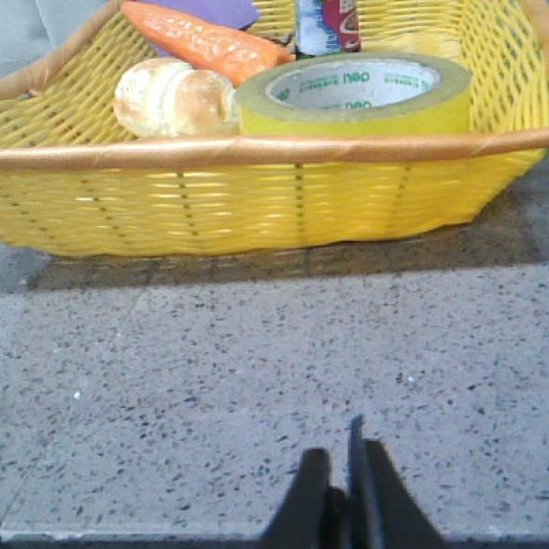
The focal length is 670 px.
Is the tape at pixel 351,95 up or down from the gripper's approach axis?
To aim directly at the tape at pixel 351,95, the end effector must shift, in its own frame, up.

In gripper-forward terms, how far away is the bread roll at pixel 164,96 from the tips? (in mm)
Along the tool axis, the bread roll at pixel 164,96 sits beyond the tool tip by 302 mm.

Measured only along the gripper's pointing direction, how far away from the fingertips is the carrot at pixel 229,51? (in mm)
Only counting the approach direction, the carrot at pixel 229,51 is forward of the fingertip plane by 359 mm.

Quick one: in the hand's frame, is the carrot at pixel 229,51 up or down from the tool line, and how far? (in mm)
The up/down offset of the carrot at pixel 229,51 from the tool axis, in the end effector's frame, is 75 mm up.

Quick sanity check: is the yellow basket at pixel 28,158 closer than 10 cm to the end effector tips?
no

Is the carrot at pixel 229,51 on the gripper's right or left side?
The carrot at pixel 229,51 lies to the gripper's left.

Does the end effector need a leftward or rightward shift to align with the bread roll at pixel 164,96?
In this image, the bread roll at pixel 164,96 sits on the gripper's left.

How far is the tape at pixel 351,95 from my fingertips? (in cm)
The tape at pixel 351,95 sits 28.8 cm from the gripper's fingertips.

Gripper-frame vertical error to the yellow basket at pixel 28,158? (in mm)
The up/down move of the end effector in its own frame that lines it up with the yellow basket at pixel 28,158 is 34 mm up.

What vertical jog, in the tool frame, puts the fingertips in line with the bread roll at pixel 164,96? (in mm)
In the end effector's frame, the vertical correction needed to align with the bread roll at pixel 164,96 is 51 mm up.

